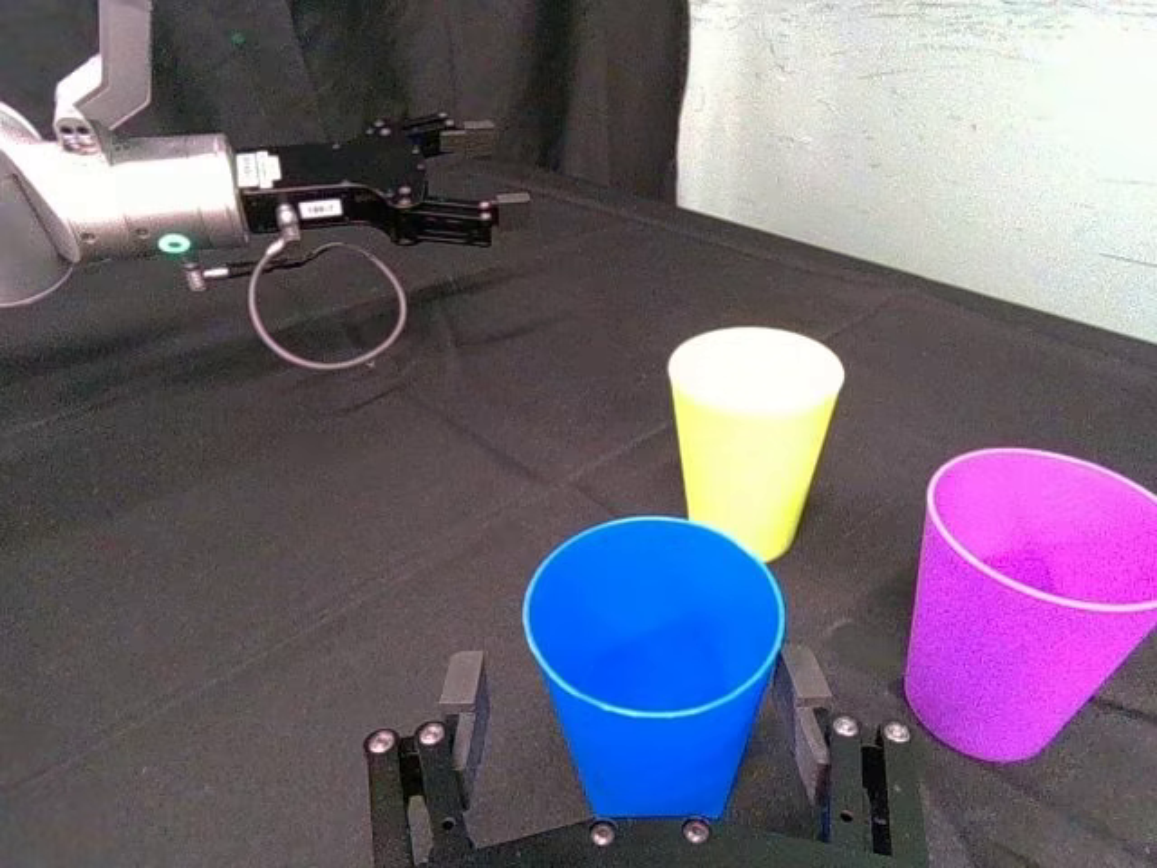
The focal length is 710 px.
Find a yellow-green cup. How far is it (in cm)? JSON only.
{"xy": [752, 389], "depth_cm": 27.4}
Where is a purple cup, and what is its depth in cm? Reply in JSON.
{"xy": [1038, 556], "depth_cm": 22.6}
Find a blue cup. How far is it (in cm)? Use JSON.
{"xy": [653, 619], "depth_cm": 21.9}
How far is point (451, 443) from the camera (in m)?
0.382
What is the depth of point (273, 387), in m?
0.445
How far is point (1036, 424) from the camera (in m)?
0.364
